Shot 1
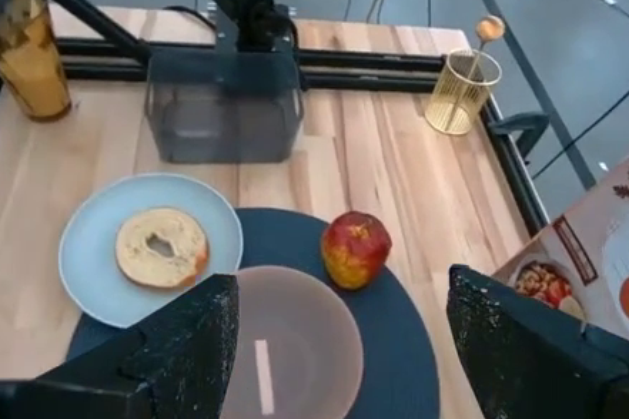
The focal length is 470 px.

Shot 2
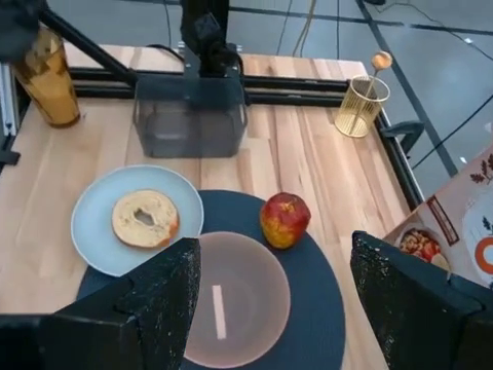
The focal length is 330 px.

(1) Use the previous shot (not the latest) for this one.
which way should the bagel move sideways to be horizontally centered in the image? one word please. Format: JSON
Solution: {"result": "right"}
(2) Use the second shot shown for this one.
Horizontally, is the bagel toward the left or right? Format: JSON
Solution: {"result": "left"}
